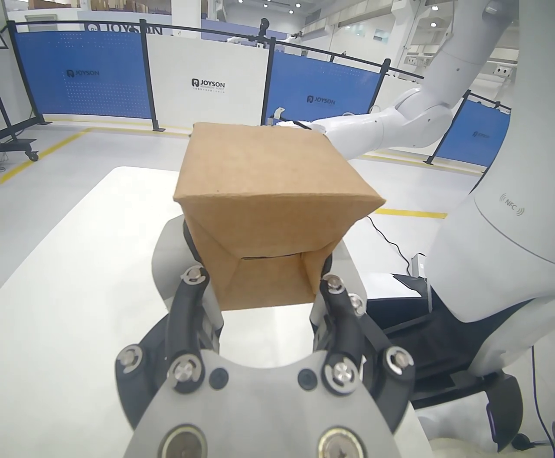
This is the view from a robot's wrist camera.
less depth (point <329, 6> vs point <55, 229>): Point <55, 229>.
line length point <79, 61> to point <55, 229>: 3.19 meters.
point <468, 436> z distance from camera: 0.39 meters.
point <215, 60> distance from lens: 2.32 meters.
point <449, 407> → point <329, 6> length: 7.80 meters.
